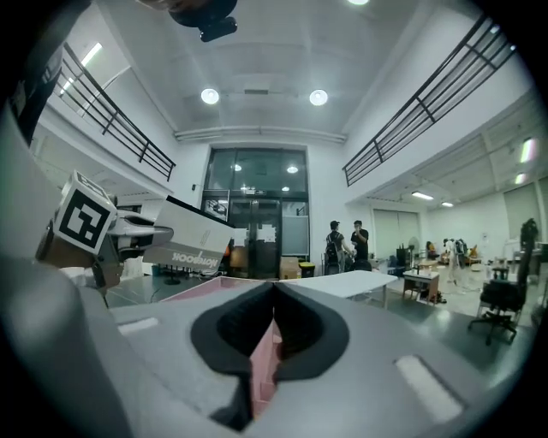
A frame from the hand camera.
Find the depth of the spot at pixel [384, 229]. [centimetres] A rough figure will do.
381 centimetres.
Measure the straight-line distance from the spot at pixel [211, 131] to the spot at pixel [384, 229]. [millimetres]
My estimate is 6935 millimetres.
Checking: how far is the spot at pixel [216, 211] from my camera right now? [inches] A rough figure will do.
About 152 inches.
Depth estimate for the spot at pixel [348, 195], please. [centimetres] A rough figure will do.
Looks like 368 centimetres.
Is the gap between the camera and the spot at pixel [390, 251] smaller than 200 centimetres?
no
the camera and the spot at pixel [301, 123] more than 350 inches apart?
no
